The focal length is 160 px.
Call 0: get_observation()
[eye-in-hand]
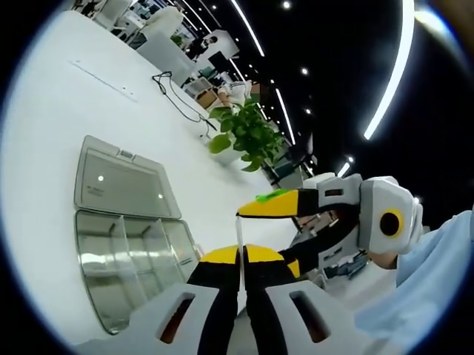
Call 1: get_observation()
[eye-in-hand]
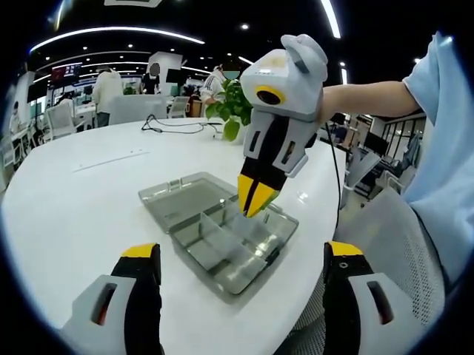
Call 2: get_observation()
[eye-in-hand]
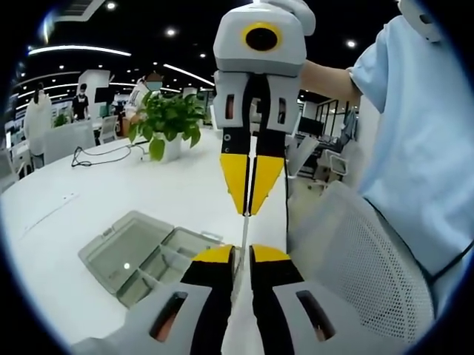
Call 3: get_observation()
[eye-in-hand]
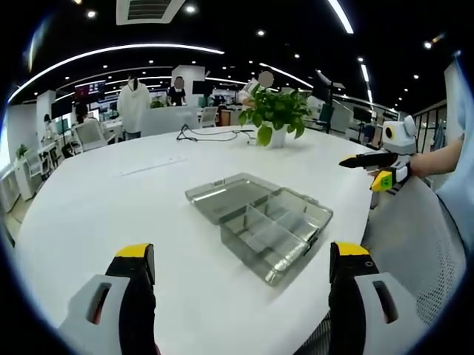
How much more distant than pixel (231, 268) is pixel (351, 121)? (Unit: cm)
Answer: around 377.6 centimeters
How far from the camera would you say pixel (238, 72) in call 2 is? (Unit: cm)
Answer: around 12.1 centimeters
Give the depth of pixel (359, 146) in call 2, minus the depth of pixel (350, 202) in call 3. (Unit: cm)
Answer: 153.7 centimeters
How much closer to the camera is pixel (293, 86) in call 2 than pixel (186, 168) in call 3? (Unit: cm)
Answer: 34.8 centimeters
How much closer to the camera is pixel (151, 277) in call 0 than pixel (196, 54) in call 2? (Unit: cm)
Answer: 319.9 centimeters
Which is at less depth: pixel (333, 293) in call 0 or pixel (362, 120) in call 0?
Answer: pixel (333, 293) in call 0
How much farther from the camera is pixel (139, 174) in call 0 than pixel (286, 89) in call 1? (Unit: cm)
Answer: 10.4 centimeters
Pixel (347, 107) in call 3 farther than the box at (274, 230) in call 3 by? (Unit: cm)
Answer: around 379.7 centimeters
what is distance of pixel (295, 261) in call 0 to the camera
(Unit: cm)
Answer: around 11.5 centimeters
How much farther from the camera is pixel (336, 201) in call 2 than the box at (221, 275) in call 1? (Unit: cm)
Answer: 7.0 centimeters
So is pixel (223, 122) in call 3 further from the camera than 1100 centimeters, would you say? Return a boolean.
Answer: false
